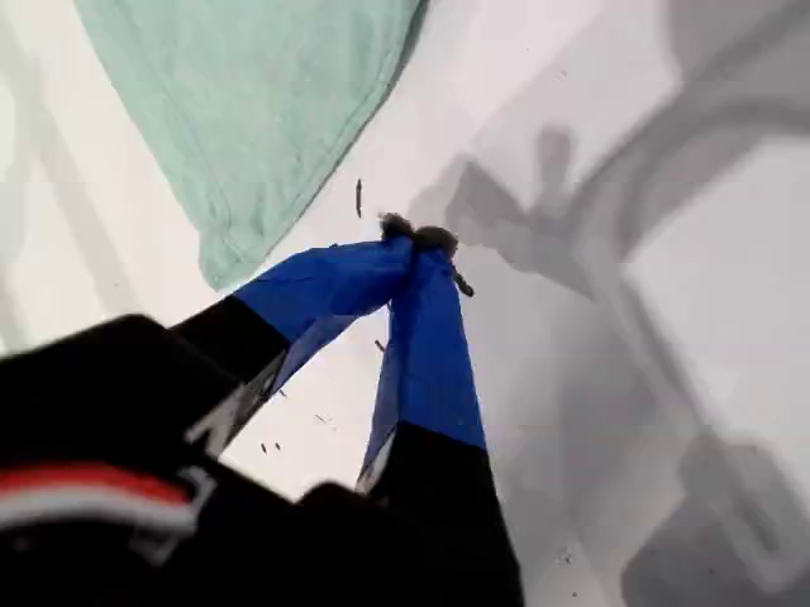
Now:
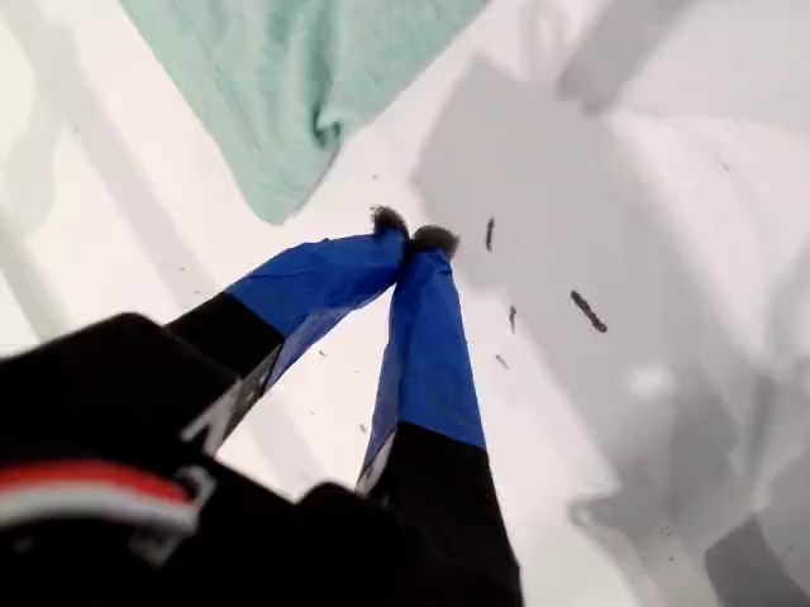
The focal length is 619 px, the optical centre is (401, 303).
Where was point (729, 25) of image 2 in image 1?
out of view
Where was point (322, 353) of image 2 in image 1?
hidden
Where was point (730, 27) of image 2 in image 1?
out of view
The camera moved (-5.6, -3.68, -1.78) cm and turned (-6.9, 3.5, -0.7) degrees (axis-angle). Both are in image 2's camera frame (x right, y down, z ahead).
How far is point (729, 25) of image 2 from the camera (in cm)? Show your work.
Same point in image 1: out of view, so can't triangulate
Depth by eye ≈ 15.4 cm
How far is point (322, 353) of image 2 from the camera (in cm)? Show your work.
Same point in image 1: hidden, so can't triangulate
Depth by eye ≈ 27.2 cm
